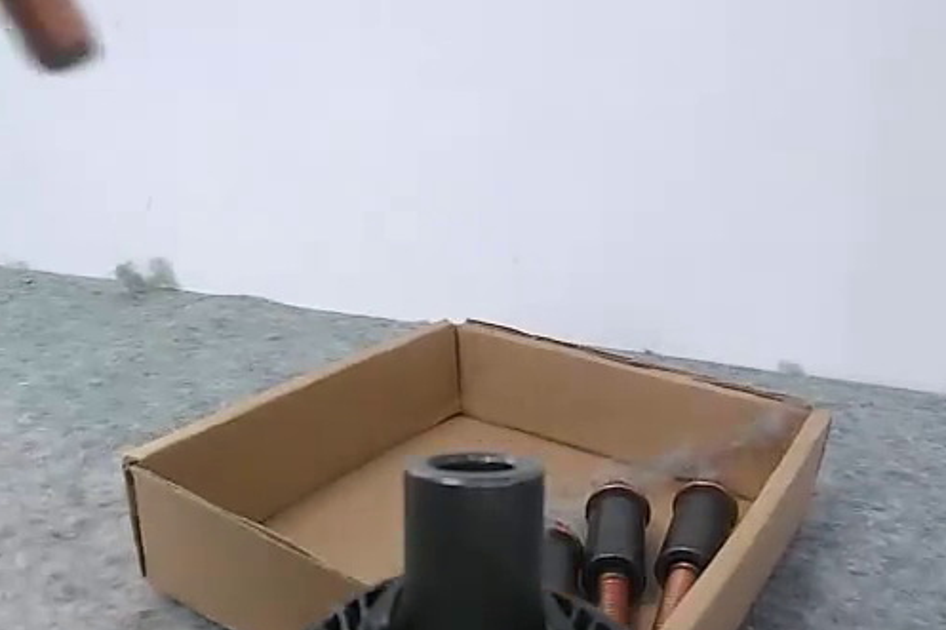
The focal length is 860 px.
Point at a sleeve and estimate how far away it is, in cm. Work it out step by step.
Pixel: (471, 560)
Edges: (402, 597), (543, 597)
Span in the image = 543 - 402 = 141 px
Actual span ≈ 1.9 cm
Depth = focal length · actual span / span in the image = 860 · 1.9 / 141 = 11.6 cm
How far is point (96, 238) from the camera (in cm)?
51.0
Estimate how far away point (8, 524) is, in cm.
28.0
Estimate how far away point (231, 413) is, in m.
0.259
